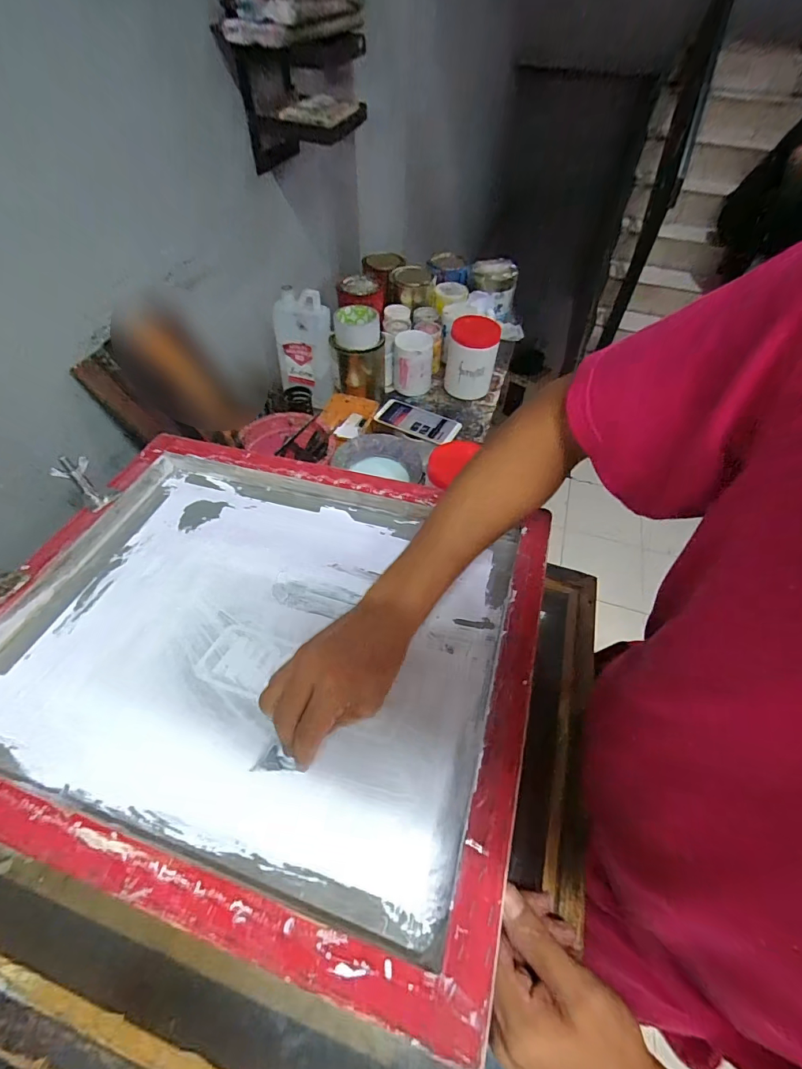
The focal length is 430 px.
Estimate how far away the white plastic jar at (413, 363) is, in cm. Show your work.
Edge pixels: (414, 329), (411, 398)
True span ≈ 14.8 cm
Apparent span = √((414 − 411)² + (398 − 329)²) = 69 px
Depth = focal length × true span ÷ apparent span = 430 × 14.8 ÷ 69 = 92.2 cm
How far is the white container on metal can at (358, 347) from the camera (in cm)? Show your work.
Edge pixels: (358, 305), (357, 397)
True span ≈ 18.5 cm
Apparent span = √((358 − 357)² + (397 − 305)²) = 92 px
Depth = focal length × true span ÷ apparent span = 430 × 18.5 ÷ 92 = 86.5 cm
